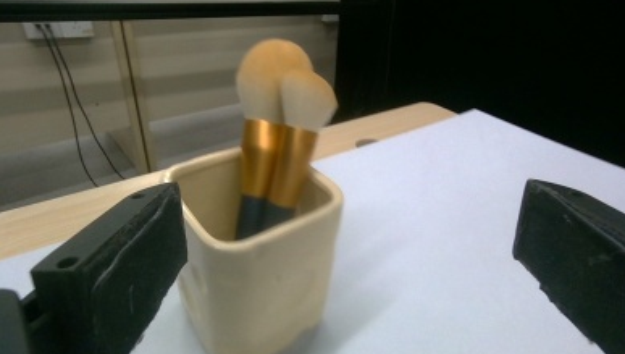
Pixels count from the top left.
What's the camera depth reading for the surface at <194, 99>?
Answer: about 144.8 cm
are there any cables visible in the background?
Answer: Yes, on the left
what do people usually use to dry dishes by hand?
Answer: A tea towel
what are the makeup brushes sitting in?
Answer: A cream-coloured cup
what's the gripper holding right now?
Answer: The gripper isn't holding anything; its jaws are open.
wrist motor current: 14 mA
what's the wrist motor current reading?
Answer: The wrist motor current is 14 mA.
